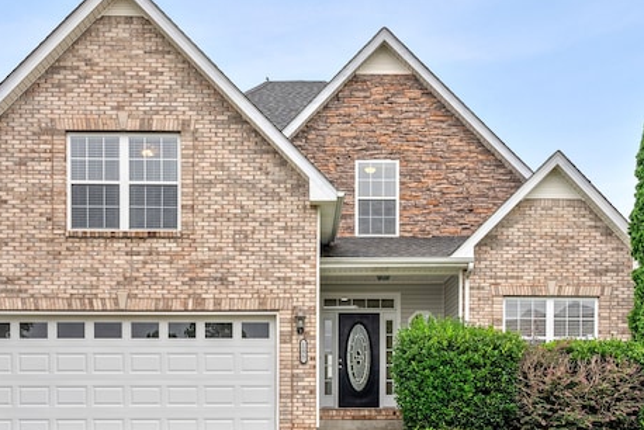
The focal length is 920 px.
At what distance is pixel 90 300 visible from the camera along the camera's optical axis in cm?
1465

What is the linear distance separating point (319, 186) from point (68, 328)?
4.70 meters

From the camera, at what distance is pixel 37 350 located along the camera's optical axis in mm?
14775

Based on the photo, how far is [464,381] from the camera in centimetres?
1434

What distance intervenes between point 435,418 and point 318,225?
3566 mm

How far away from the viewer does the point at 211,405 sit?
1490 cm

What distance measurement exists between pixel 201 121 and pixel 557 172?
6975 millimetres

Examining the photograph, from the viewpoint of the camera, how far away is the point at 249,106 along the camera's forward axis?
14714mm

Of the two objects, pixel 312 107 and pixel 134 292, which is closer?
pixel 134 292

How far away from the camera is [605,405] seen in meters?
14.6

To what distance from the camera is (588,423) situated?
1439 cm

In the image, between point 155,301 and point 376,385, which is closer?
point 155,301

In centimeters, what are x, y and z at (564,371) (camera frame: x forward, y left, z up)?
(1457, -384, -249)

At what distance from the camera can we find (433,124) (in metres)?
20.1

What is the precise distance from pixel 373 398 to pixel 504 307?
3.81 metres

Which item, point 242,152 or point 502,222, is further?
point 502,222

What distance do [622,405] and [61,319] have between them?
908 centimetres

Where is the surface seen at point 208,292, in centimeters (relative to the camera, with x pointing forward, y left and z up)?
(1477, 183, -126)

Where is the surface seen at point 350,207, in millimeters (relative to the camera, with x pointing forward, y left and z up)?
(19671, -617, 165)

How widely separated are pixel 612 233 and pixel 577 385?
418 centimetres

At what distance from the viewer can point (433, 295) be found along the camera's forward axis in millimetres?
19662
